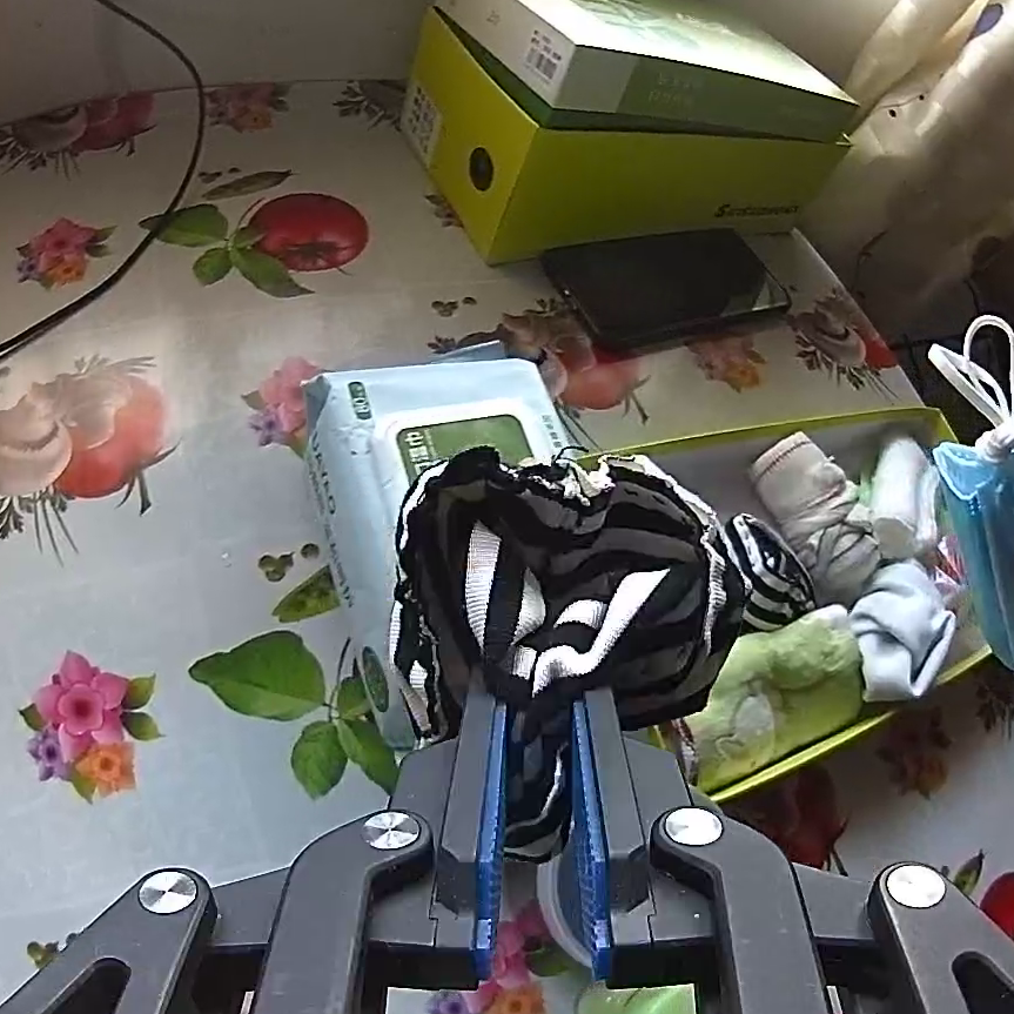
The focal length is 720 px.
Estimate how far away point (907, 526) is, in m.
0.338
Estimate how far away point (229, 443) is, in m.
0.298
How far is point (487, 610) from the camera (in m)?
0.115
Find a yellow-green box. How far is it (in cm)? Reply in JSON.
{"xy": [524, 185], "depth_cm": 35.0}
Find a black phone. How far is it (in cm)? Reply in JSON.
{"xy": [642, 290], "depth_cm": 41.1}
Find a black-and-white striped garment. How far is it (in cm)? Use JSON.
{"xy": [550, 583], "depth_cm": 12.0}
